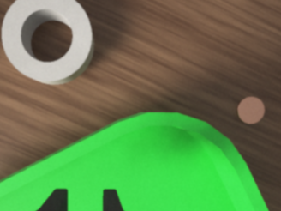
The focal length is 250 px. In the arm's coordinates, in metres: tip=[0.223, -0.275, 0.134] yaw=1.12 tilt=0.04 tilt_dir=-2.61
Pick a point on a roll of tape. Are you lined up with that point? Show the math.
Roll of tape: pixel (31, 19)
Going straight down, the gripper lands at: (91, 185)
Error right in the image ≈ -0.039 m
Error up in the image ≈ 0.110 m
Image right, in the arm's axes = (cos(yaw), sin(yaw)) = (cos(1.12), sin(1.12)) = (0.436, 0.900)
Image up, in the arm's axes = (-sin(yaw), cos(yaw)) = (-0.900, 0.436)
Move = error right * image right + error up * image up = -0.039 * (0.436, 0.900) + 0.110 * (-0.900, 0.436) = (-0.116, 0.013) m
Target = tip + move = (0.223, -0.275) + (-0.116, 0.013) = (0.107, -0.262) m
Distance to move = sqrt((-0.116)^2 + 0.013^2) = 0.117 m
Lined up (within 0.02 m)? 0.117 >= 0.02, so no
